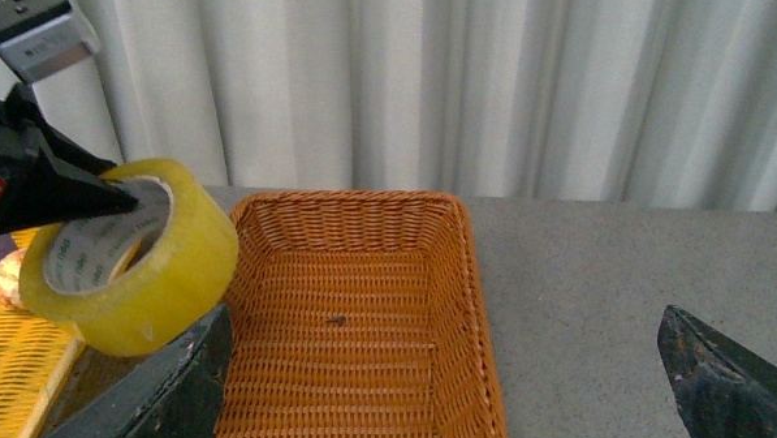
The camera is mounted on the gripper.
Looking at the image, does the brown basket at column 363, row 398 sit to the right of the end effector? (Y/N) N.
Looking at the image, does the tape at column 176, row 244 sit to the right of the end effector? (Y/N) N.
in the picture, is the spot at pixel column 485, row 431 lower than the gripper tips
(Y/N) Y.
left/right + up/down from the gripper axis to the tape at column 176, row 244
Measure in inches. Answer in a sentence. The alignment correction needed for the tape at column 176, row 244 in the tool frame is 5.0 inches left and 3.7 inches down.
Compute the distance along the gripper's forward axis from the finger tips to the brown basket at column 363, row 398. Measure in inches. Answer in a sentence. For the fingertips to be even with the brown basket at column 363, row 398, the arm must advance 7.7 inches.
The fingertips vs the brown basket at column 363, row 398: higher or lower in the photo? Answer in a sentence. In the photo, the fingertips appear higher than the brown basket at column 363, row 398.
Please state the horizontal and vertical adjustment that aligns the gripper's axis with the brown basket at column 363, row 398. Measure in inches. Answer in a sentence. To center the brown basket at column 363, row 398 on the tool axis, the gripper moves 1.2 inches left and 10.4 inches down.
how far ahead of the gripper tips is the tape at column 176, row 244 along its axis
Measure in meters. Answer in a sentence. Counting only the direction the gripper points, the tape at column 176, row 244 is ahead of the jaw tips by 0.158 meters.
